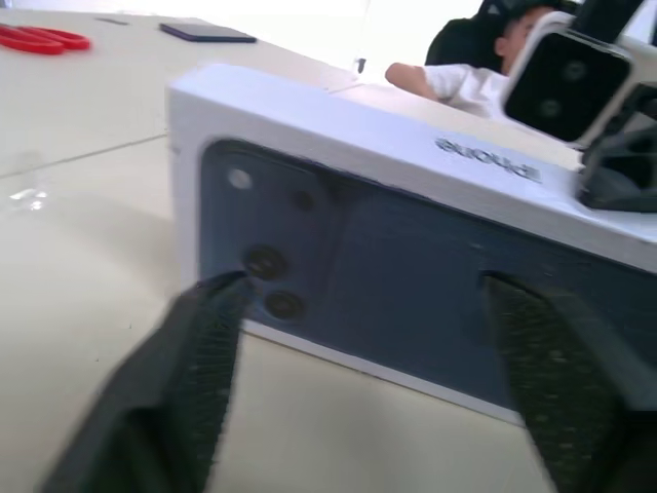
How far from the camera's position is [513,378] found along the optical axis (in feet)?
0.274

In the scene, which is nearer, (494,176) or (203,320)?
(203,320)

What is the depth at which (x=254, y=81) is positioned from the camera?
120mm

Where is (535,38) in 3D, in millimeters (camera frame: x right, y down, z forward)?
(91, -92, 176)

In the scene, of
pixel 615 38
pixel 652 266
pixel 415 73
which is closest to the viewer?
pixel 652 266

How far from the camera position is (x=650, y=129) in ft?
0.377

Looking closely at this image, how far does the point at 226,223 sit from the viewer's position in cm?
12.7

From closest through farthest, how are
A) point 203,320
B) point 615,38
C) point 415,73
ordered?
point 203,320 → point 615,38 → point 415,73

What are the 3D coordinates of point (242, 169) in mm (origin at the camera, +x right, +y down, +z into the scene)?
(-25, -22, 115)

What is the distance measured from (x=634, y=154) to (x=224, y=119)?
112 millimetres

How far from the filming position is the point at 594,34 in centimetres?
16.7

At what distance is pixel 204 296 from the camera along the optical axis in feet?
0.263

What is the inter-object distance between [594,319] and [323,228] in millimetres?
72

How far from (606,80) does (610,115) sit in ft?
0.051

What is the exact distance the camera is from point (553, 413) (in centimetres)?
7.1

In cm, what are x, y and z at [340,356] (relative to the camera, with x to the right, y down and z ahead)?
(0.4, 4.0, 15.0)

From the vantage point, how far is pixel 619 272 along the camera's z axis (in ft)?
0.351

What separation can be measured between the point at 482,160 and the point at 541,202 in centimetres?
2.0

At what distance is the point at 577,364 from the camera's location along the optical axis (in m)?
0.065

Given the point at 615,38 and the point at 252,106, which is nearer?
the point at 252,106

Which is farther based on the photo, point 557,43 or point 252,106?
point 557,43

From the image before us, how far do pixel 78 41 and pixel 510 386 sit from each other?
1.835 ft

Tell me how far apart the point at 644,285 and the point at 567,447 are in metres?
0.062
